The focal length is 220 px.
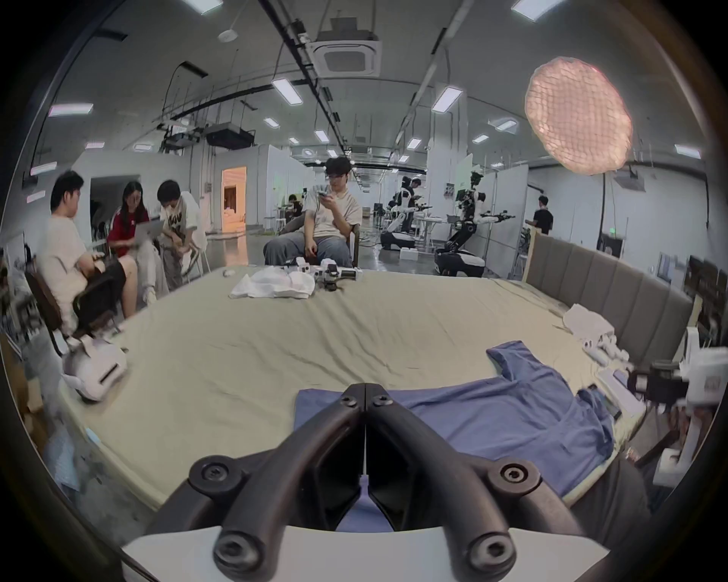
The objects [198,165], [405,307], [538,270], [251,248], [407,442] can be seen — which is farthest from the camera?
[198,165]

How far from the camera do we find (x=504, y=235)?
285.5cm

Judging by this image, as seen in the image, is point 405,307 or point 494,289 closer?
point 405,307

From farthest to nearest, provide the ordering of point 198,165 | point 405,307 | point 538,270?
1. point 198,165
2. point 538,270
3. point 405,307

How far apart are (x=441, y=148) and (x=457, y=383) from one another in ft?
22.280

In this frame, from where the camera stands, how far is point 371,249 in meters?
4.391

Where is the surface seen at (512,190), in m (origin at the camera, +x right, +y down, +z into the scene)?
(2.225, -1.521, 2.513)

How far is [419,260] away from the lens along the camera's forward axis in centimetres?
366.9

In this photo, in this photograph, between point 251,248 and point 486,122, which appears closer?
point 251,248

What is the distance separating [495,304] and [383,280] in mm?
542

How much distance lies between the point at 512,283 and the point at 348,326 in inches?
44.27

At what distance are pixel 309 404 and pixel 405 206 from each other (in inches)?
166.94

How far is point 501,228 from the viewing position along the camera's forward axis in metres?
2.920

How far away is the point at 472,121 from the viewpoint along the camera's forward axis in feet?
16.802

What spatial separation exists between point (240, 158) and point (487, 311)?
819.7cm

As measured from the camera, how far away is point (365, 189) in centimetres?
738.1

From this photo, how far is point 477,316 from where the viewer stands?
0.733 m

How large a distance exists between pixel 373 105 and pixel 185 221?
7162 millimetres

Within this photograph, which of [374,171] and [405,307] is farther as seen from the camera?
[374,171]

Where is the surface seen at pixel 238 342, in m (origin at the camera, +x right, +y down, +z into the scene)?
(-0.327, 0.133, 0.488)

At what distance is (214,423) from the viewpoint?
26.5 centimetres

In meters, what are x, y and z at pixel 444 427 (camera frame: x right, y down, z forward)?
(0.140, 0.239, 0.312)

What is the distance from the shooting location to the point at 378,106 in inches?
214.52
